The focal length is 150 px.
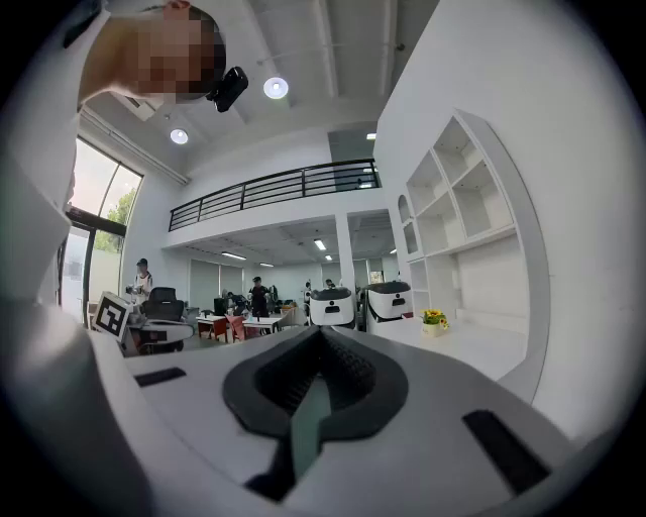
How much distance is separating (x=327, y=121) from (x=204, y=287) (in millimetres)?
6472

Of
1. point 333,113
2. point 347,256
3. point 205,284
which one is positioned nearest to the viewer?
point 347,256

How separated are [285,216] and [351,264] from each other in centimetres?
148.8

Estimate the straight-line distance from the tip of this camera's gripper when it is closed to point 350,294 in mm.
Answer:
1780

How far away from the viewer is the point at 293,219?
273.2 centimetres

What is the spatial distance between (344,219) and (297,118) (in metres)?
3.301

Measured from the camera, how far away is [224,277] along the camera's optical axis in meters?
5.241

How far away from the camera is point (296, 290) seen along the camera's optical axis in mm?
5477

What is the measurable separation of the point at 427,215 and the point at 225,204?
3969mm

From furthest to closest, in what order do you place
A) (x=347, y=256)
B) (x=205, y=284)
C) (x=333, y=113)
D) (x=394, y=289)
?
(x=205, y=284) → (x=333, y=113) → (x=347, y=256) → (x=394, y=289)

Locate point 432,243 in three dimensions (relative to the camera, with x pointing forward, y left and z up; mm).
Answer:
(1011, -835, 57)

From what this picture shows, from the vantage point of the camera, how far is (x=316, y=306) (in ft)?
5.577

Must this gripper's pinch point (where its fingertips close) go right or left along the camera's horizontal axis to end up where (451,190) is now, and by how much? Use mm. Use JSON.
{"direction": "right", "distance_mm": 715}

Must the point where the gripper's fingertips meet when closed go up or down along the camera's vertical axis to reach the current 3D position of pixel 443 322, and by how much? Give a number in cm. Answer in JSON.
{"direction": "down", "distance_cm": 35.5}

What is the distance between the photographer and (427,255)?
97.4 centimetres

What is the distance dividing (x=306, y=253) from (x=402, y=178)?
3.906 metres

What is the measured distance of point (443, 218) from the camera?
3.353 ft

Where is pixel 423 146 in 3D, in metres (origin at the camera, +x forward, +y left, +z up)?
(1.133, -0.967, 1.003)

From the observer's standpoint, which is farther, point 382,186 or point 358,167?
point 358,167

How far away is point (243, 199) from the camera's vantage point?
3170 mm

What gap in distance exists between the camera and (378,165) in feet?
8.568

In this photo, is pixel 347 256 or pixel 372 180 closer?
pixel 347 256

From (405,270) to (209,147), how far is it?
6219 millimetres

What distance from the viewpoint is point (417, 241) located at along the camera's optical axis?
42.03 inches

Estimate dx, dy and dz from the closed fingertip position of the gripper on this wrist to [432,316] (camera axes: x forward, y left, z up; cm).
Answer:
(63.0, -64.8, -32.8)

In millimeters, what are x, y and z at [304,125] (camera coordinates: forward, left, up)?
(3253, 471, 3233)
